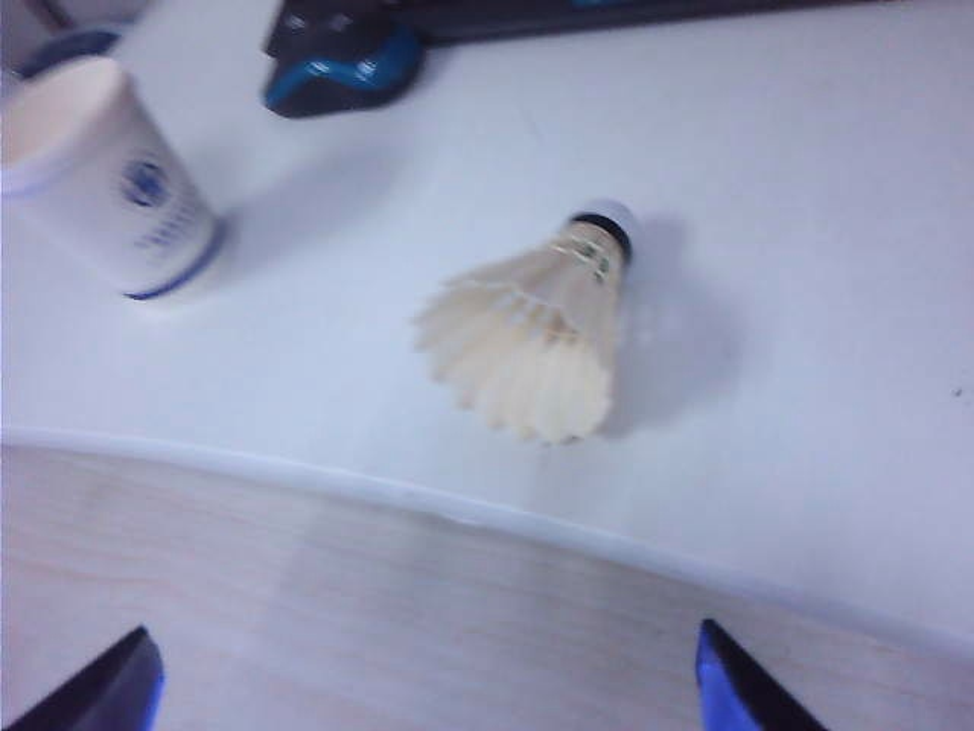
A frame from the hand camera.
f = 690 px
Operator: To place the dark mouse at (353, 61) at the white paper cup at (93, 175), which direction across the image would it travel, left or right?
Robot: left
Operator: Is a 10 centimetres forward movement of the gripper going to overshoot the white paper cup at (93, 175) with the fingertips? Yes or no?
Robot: no
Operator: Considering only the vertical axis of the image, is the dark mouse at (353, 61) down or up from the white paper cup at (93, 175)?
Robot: up
